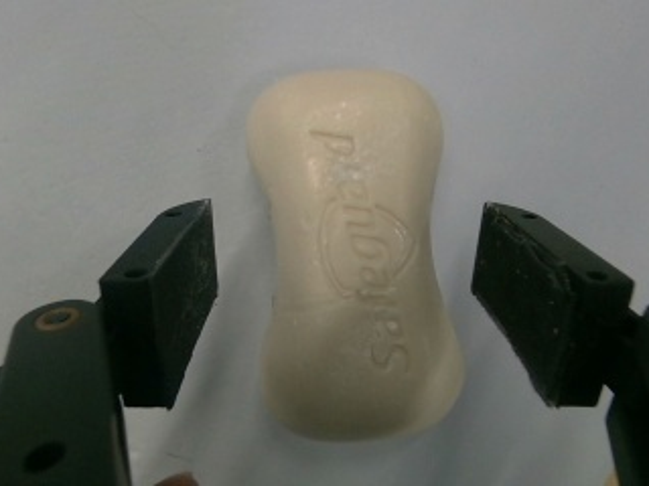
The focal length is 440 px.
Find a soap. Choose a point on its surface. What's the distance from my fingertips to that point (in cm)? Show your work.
Where the fingertips would meet: at (338, 224), depth ≈ 10.8 cm
Soap: at (362, 351), depth ≈ 10.0 cm
Ahead = object depth - fingertip depth = 10.0 - 10.8 = -0.8 cm
Right of the fingertips ≈ 0.5 cm
Down from the fingertips ≈ 2.9 cm
Straight-line distance = sqrt(ahead^2 + right^2 + down^2) = sqrt((-0.8)^2 + 0.5^2 + 2.9^2) = 3.0 cm
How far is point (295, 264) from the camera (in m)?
0.105
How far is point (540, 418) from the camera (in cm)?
13.2
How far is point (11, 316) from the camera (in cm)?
12.6
